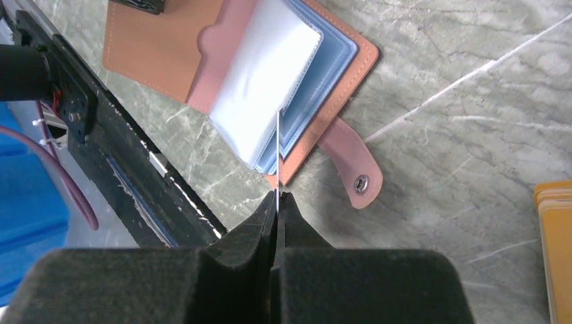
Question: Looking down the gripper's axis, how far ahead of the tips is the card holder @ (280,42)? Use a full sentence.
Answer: The approach-axis offset between the TCP and the card holder @ (280,42) is 62 millimeters.

